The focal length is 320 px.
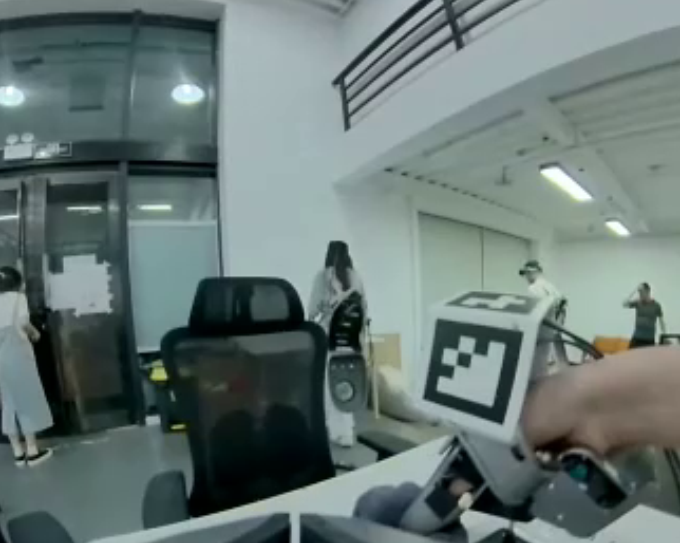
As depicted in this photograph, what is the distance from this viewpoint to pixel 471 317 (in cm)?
17.5

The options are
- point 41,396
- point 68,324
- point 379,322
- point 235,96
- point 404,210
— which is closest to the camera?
point 41,396

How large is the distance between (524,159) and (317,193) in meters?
2.165

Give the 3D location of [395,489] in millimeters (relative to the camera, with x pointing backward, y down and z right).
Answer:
(-230, 181, 54)

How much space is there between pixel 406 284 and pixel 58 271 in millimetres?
3605

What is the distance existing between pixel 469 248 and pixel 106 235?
14.762 ft

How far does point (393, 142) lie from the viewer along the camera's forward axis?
266.7 cm

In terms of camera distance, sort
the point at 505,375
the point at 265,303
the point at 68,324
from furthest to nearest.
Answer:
the point at 68,324 > the point at 265,303 > the point at 505,375

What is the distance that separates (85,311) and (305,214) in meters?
2.241

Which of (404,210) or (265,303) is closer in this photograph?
(265,303)

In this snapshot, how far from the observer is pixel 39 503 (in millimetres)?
1035

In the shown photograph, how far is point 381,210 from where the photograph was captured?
3.734m

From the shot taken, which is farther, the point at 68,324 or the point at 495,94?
the point at 68,324

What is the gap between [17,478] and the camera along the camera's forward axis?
47.62 inches

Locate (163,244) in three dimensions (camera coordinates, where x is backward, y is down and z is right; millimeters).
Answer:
(-2761, -320, -1618)

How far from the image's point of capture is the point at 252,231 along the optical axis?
9.582 feet

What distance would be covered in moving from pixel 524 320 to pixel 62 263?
3228 mm

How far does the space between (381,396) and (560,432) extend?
299.5 cm

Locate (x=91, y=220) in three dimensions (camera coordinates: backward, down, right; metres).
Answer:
(-2.412, -0.573, -2.156)

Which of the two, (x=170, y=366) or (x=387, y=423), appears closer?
(x=170, y=366)

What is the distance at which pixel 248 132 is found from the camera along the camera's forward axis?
3.010 meters

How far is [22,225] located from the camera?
80.73 inches

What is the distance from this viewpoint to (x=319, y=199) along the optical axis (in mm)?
3318
